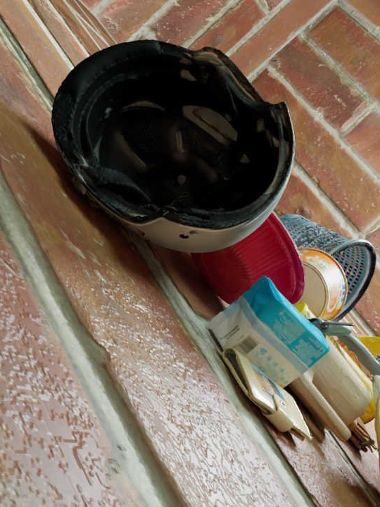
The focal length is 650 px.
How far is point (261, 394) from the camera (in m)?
0.69
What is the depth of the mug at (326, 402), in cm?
84.4
